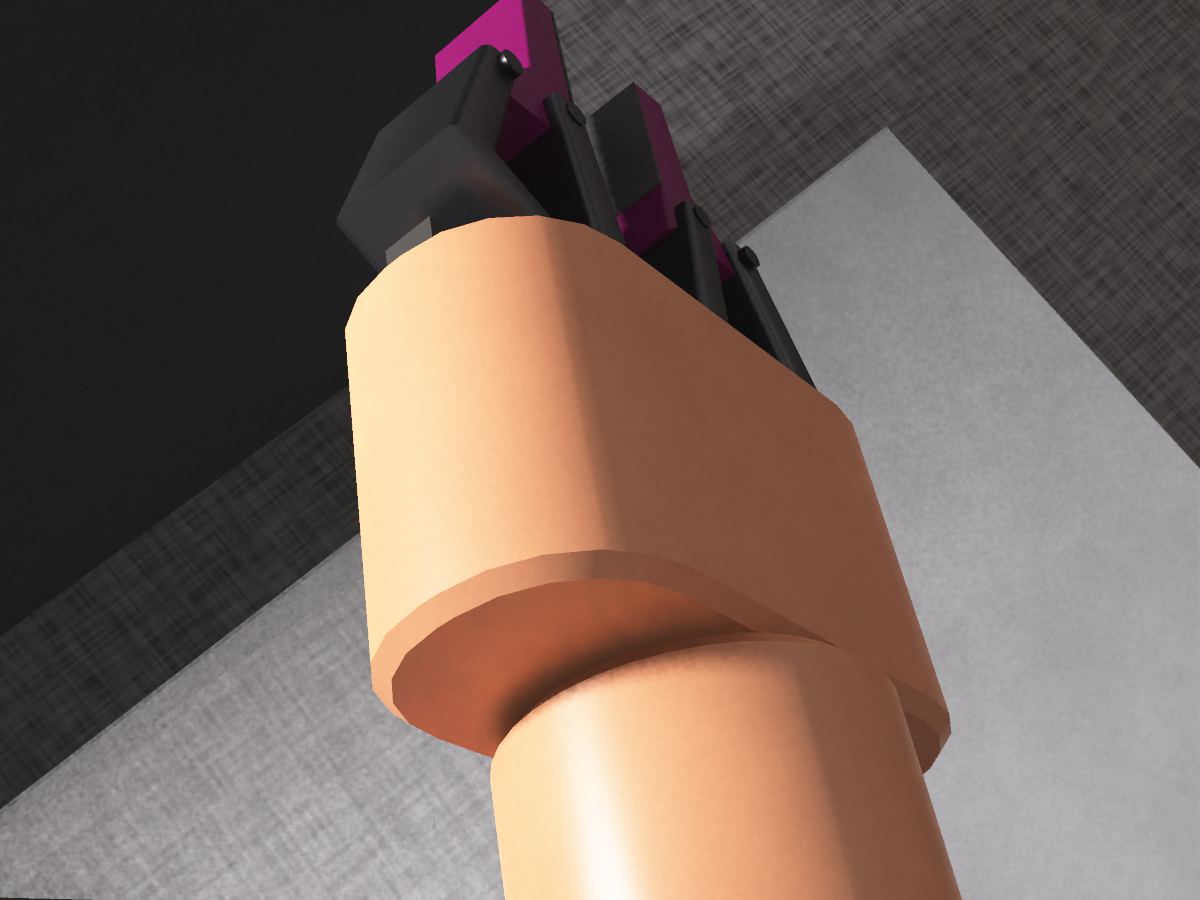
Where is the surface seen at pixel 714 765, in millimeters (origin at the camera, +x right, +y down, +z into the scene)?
(13, 35, 167)

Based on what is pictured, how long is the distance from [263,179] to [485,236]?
0.689 m

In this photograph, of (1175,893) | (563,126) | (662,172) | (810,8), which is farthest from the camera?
(810,8)

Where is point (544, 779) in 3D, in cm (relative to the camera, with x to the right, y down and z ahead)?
(-0.7, 3.9, 17.6)

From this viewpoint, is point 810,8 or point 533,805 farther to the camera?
point 810,8

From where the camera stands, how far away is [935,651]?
615 mm

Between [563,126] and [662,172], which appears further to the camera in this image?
[662,172]

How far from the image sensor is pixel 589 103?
1496mm

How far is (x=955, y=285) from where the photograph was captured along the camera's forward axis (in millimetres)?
671

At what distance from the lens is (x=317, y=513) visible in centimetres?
130.9

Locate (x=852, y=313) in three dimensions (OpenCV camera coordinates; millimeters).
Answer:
(110, -59, 655)

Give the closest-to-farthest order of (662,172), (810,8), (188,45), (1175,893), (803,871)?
(803,871)
(662,172)
(1175,893)
(188,45)
(810,8)

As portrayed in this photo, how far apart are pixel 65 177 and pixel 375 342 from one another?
0.550 meters

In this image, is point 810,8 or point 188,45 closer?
point 188,45

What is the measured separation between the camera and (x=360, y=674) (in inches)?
22.02

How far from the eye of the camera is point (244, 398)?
1163mm

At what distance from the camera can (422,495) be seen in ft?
0.581

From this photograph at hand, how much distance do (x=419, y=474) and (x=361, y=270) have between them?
0.953 m

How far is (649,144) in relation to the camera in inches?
10.73

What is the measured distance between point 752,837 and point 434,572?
4.6cm

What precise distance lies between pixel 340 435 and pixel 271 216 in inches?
17.78

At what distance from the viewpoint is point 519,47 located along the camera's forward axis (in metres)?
0.251

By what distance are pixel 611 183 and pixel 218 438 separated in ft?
3.200
